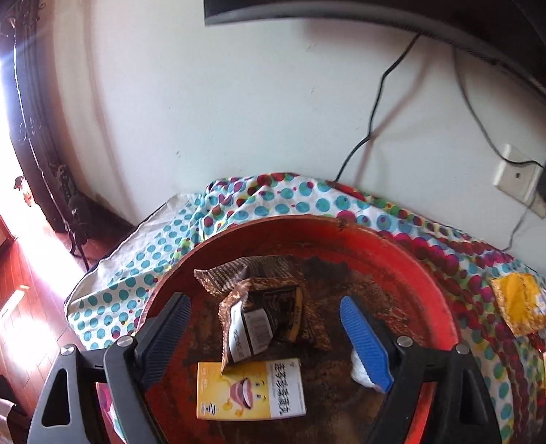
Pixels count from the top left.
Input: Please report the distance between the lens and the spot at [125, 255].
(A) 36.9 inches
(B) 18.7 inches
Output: B
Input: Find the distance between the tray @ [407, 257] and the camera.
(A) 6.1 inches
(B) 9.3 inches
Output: B
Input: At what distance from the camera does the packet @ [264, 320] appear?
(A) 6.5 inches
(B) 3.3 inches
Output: A
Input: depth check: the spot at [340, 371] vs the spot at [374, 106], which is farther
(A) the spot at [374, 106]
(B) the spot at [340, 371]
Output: A
